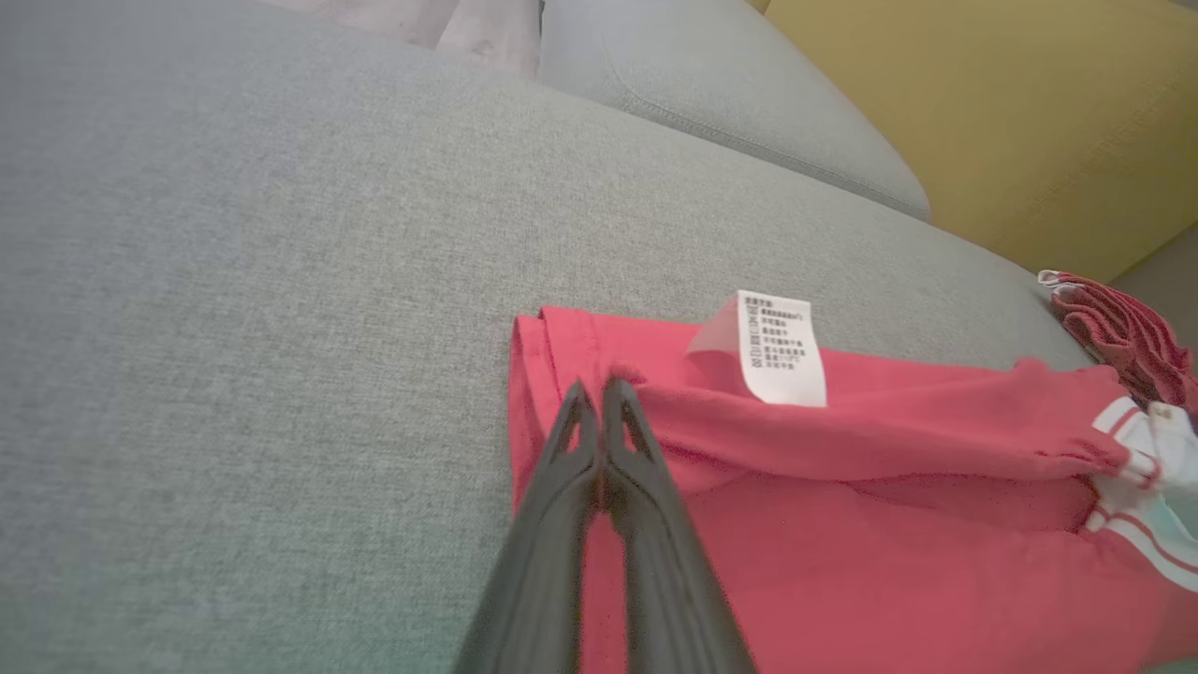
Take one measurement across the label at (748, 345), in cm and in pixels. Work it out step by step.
Real size ~ 3.8 cm
Edges: (697, 336), (821, 358)
Size in pixels = sqrt((821 - 697)**2 + (358 - 336)**2) = 126 px
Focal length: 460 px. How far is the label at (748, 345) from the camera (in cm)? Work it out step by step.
Depth = focal length * real size / size in pixels = 460 * 3.8 / 126 = 13.9 cm
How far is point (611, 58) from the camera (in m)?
0.568
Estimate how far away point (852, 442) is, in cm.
15.3
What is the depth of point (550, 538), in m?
0.064
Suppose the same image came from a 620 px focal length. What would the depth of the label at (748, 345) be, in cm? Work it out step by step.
Depth = focal length * real size / size in pixels = 620 * 3.8 / 126 = 18.7 cm
